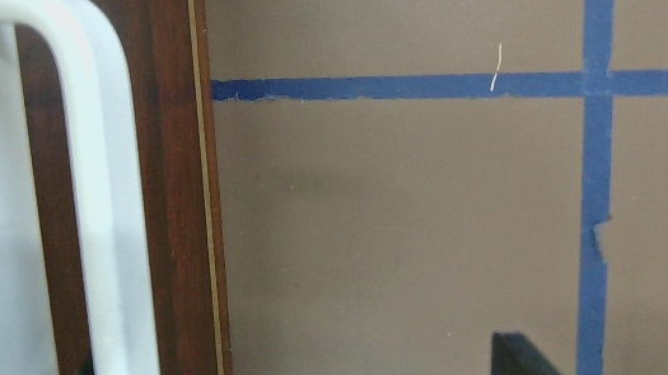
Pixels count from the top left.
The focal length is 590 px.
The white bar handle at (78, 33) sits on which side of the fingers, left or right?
Left.
